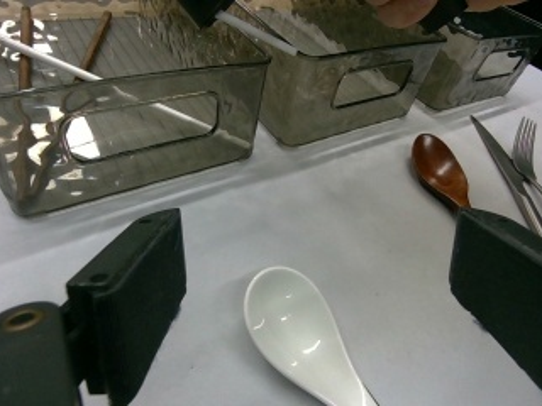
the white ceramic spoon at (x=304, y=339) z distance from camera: 17.3 cm
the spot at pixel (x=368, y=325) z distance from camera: 19.4 cm
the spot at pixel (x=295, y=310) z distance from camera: 18.0 cm
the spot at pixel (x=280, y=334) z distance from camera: 17.1 cm
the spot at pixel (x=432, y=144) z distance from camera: 29.0 cm
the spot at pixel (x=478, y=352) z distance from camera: 19.2 cm
